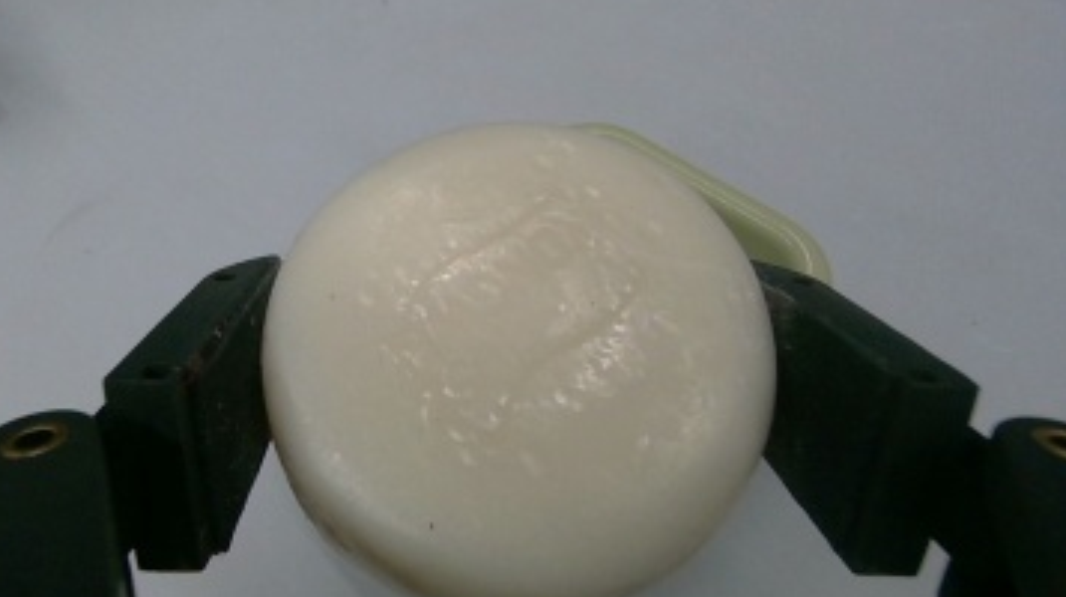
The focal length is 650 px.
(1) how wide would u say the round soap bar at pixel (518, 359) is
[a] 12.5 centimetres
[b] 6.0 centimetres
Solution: b
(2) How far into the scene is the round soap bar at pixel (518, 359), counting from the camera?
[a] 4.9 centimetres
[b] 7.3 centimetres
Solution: b
